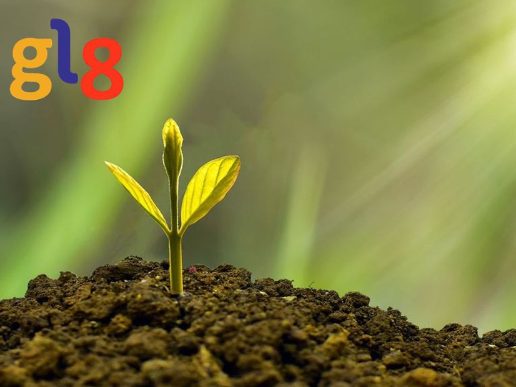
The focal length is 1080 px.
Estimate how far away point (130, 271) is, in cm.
52.5
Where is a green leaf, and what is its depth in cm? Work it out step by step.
Position in the image: (208, 188)
Endpoints: (180, 233), (233, 155)
Apparent size = √((233 - 180)² + (233 - 155)²) = 94 px
Actual size ≈ 4.2 cm
Depth = focal length · actual size / apparent size = 1080 · 4.2 / 94 = 48.3 cm
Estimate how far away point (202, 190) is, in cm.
49.0
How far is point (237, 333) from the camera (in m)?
0.439
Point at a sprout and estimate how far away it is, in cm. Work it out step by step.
Position in the image: (192, 198)
Endpoints: (170, 292), (176, 122)
Apparent size = √((176 - 170)² + (292 - 122)²) = 170 px
Actual size ≈ 7.6 cm
Depth = focal length · actual size / apparent size = 1080 · 7.6 / 170 = 48.3 cm
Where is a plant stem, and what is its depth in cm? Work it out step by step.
Position in the image: (174, 238)
Endpoints: (173, 172), (176, 293)
Apparent size = √((176 - 173)² + (293 - 172)²) = 121 px
Actual size ≈ 5.4 cm
Depth = focal length · actual size / apparent size = 1080 · 5.4 / 121 = 48.2 cm
